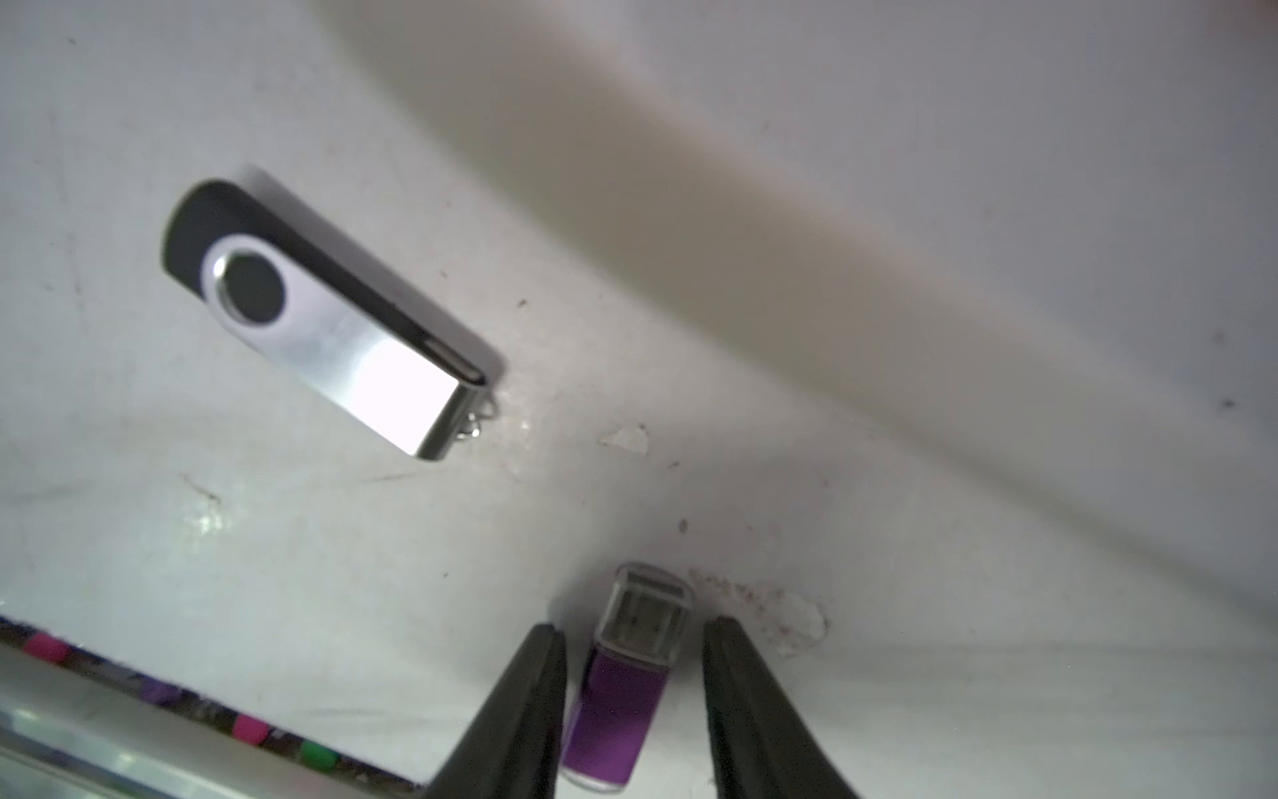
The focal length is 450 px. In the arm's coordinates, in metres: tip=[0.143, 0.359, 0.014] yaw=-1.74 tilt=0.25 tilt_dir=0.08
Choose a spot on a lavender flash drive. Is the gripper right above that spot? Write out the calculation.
Lavender flash drive: at (645, 617)
Spot straight below the gripper: (634, 647)
Error right in the image ≈ 0.003 m
Error up in the image ≈ 0.009 m
Image right, in the arm's axes = (cos(yaw), sin(yaw)) = (cos(-1.74), sin(-1.74)) = (-0.168, -0.986)
Image up, in the arm's axes = (-sin(yaw), cos(yaw)) = (0.986, -0.168)
Move = error right × image right + error up × image up = 0.003 × (-0.168, -0.986) + 0.009 × (0.986, -0.168) = (0.008, -0.004) m
Target = tip + move = (0.143, 0.359) + (0.008, -0.004) = (0.151, 0.355) m
Distance to move = √(0.008² + (-0.004)²) = 0.009 m
Lined up (within 0.02 m)? 0.009 < 0.02, so yes
